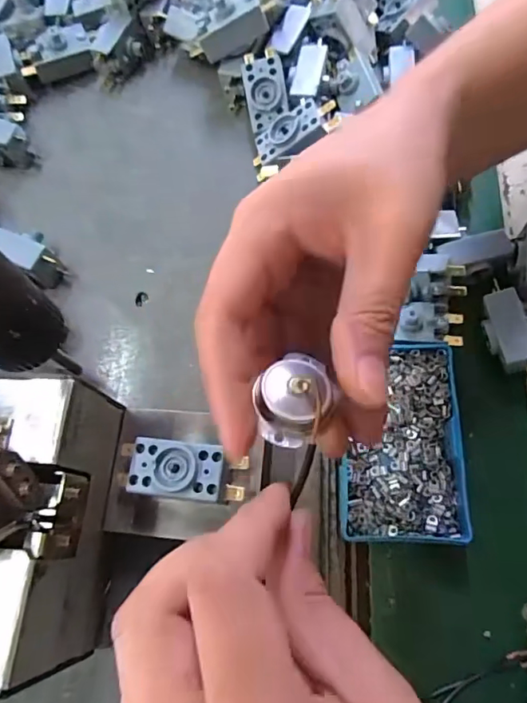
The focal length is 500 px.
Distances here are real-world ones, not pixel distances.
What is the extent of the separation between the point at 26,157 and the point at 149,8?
0.488 feet

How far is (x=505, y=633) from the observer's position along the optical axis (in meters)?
0.269

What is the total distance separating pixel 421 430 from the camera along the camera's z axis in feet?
0.999

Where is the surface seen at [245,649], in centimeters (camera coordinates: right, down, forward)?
(-0.4, 6.9, 11.4)

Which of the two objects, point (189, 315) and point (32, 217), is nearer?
point (189, 315)

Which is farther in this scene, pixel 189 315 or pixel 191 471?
pixel 189 315

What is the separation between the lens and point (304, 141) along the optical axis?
0.321 meters

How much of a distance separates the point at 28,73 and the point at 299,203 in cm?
34.4

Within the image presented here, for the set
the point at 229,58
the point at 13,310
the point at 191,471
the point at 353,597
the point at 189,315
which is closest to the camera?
the point at 13,310

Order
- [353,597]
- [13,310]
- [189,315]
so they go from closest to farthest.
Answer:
[13,310] → [353,597] → [189,315]

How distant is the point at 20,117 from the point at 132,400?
25.0 centimetres

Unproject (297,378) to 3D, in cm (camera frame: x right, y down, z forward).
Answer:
(1.1, 0.9, 16.6)

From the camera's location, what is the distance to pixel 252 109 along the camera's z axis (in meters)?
0.346

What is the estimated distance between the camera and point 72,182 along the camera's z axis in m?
0.373

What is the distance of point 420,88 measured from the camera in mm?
191

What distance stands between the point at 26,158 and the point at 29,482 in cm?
27.2

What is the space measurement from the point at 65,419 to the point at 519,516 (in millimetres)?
266

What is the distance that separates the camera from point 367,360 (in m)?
0.152

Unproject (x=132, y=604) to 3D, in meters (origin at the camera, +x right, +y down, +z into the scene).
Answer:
(-0.036, 0.069, 0.137)

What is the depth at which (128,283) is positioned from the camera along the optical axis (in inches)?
13.43

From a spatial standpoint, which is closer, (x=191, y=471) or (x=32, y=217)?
(x=191, y=471)

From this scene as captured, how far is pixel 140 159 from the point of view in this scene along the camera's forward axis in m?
0.372

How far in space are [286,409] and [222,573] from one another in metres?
0.056
